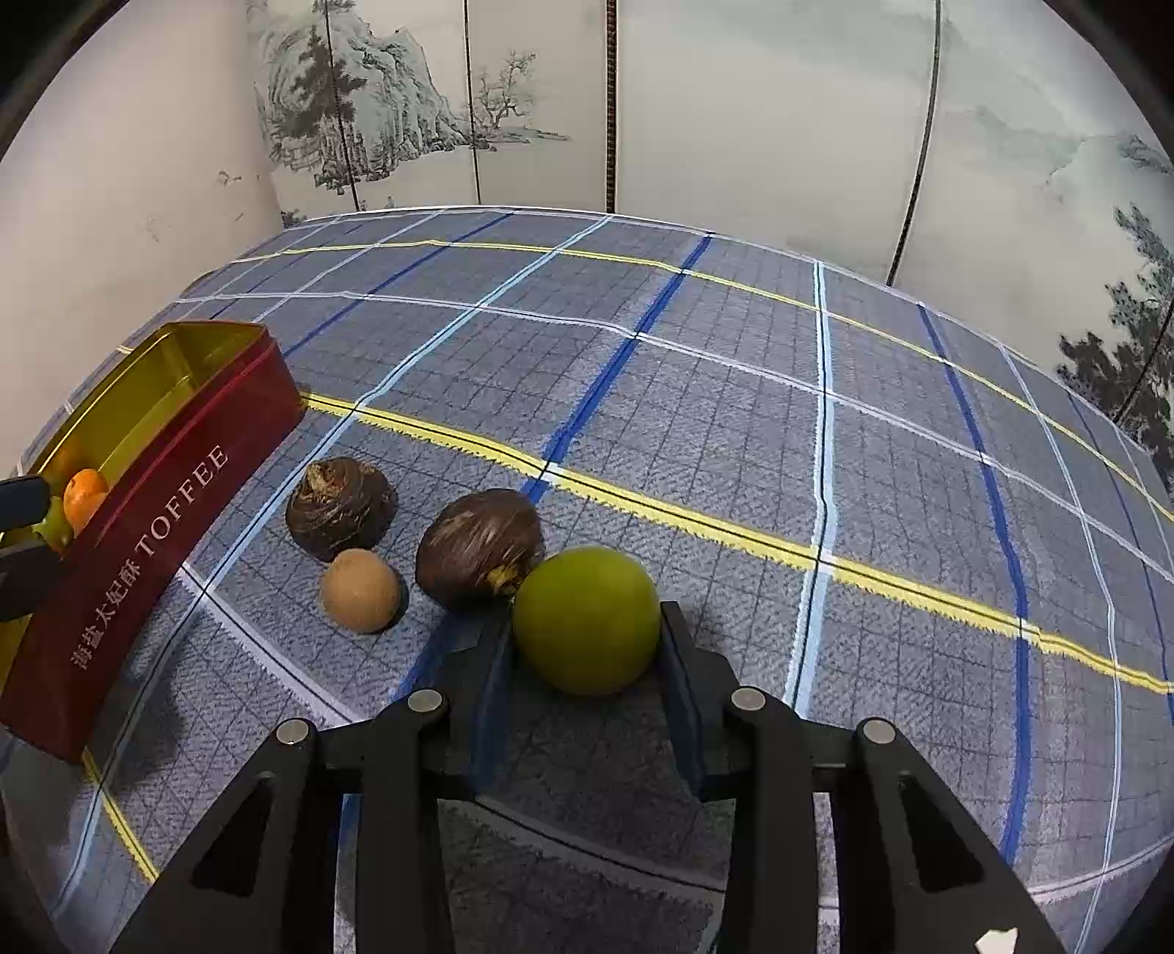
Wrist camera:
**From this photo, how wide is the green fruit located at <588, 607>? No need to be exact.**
3 cm

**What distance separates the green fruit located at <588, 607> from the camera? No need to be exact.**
10 cm

